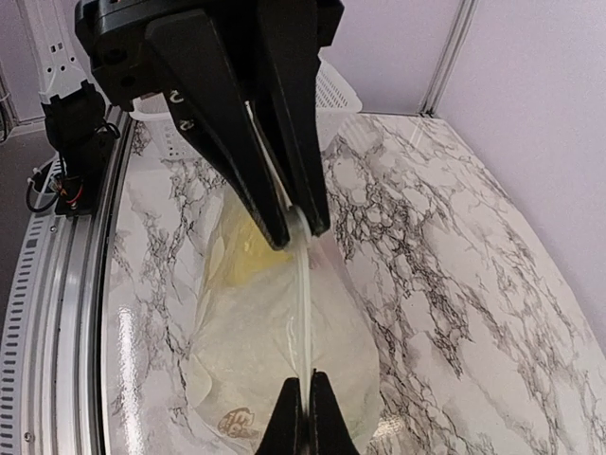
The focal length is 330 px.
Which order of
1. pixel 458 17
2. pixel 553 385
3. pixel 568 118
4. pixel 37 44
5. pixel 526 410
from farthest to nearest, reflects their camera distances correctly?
pixel 458 17, pixel 568 118, pixel 553 385, pixel 526 410, pixel 37 44

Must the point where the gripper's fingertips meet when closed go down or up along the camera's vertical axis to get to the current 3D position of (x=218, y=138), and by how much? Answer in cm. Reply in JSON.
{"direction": "up", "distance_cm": 7.6}

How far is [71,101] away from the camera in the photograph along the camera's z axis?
0.334 m

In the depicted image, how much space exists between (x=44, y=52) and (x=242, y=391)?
42.4 cm

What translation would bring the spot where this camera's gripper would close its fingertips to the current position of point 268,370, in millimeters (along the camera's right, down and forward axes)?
(-13, 10, 36)

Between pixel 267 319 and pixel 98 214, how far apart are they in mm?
373

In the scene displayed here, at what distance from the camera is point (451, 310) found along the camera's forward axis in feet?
1.247

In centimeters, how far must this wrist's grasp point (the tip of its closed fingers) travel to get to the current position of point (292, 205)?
6.0

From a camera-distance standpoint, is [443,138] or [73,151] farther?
[443,138]

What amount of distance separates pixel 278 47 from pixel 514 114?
0.668 meters

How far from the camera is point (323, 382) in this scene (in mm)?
86

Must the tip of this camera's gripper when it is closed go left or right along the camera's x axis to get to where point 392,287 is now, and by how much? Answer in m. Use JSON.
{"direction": "right", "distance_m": 0.121}

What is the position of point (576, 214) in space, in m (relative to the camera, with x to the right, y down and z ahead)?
(0.501, -0.018, 0.432)

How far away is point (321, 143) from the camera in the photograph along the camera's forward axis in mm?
531

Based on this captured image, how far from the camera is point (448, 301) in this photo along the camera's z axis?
38.9cm

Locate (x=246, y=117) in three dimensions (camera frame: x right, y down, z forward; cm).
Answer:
(-1.4, -3.1, 9.0)

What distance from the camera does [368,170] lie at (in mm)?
542

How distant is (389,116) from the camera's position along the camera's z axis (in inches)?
27.05

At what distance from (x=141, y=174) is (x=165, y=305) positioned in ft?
0.750

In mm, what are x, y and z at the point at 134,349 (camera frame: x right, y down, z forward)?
(-167, 129, 296)

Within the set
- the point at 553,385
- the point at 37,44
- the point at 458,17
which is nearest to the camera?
the point at 37,44

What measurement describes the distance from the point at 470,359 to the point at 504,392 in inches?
2.64

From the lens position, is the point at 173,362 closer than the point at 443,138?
Yes

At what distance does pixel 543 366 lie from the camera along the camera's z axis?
13.11 inches

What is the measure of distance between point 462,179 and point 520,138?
16.2 cm

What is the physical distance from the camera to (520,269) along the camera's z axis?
443mm

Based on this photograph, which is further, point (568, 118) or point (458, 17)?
point (458, 17)
